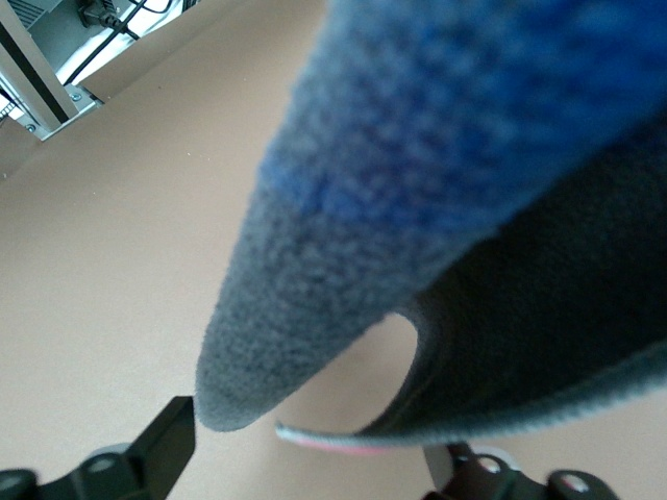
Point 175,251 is 0.0 inches above the table.
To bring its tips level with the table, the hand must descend 9.5 inches.
